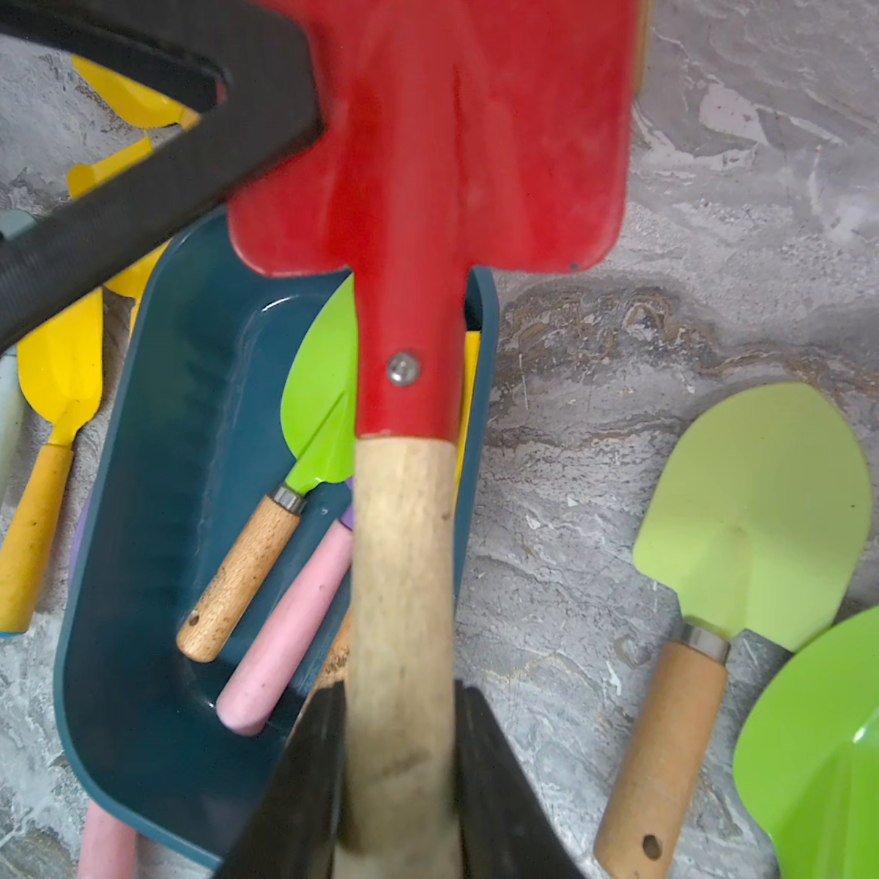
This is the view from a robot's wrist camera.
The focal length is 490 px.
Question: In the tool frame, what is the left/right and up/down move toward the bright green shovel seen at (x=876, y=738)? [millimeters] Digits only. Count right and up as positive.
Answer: (174, -86)

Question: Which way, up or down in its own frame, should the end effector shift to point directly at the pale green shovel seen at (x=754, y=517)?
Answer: down

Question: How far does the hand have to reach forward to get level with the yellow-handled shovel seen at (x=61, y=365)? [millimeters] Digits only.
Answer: 231

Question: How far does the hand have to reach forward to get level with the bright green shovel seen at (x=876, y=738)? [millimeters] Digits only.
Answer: 53

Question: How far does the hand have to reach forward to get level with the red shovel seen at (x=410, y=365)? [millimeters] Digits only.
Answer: 18

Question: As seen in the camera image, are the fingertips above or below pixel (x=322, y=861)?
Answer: above

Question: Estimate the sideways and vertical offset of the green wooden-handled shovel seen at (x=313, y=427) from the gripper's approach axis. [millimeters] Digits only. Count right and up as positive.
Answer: (-48, -24)

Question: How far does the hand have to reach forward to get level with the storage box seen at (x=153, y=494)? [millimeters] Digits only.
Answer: 140

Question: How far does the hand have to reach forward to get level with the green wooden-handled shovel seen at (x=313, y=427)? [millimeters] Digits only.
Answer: 168

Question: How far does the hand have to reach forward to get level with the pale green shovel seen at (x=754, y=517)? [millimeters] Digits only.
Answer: 106

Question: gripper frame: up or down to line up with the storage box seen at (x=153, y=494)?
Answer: down

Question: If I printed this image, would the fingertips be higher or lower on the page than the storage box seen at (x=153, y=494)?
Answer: lower

